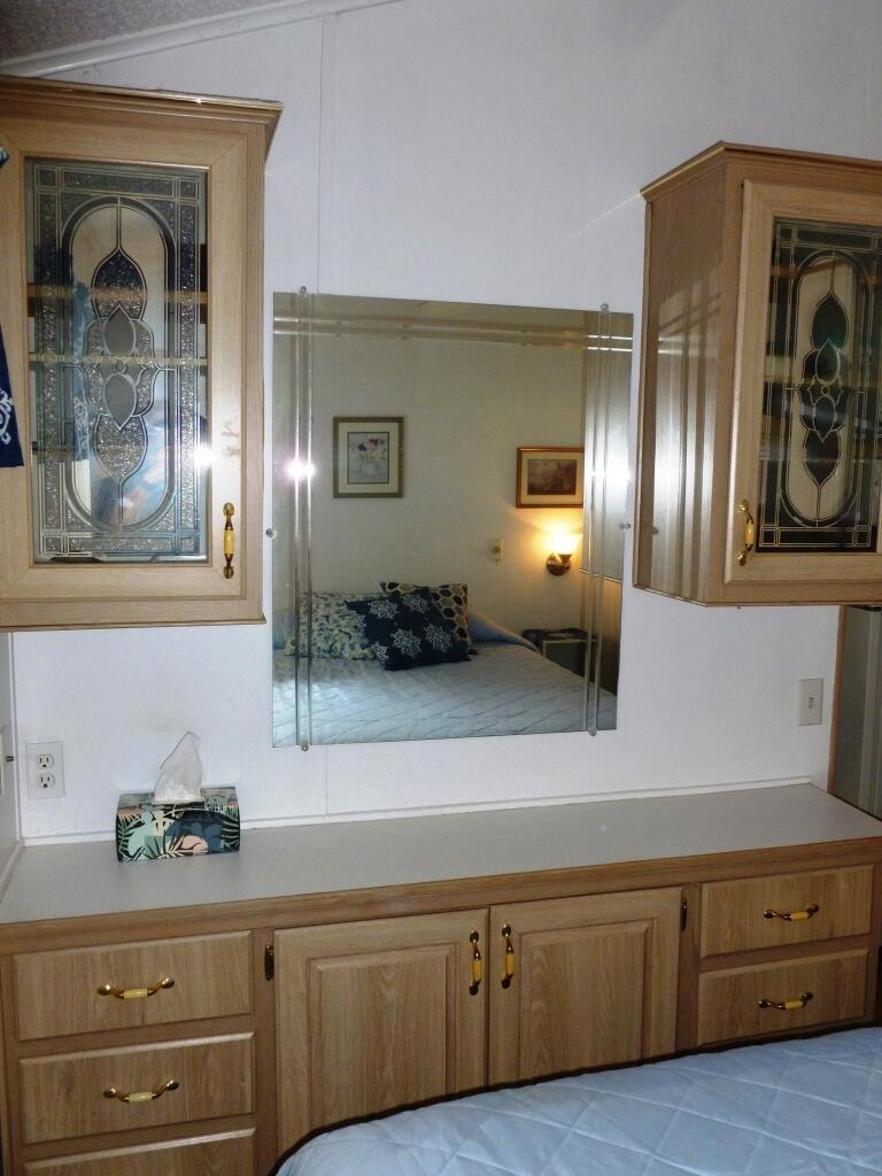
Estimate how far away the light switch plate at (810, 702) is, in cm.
227.2
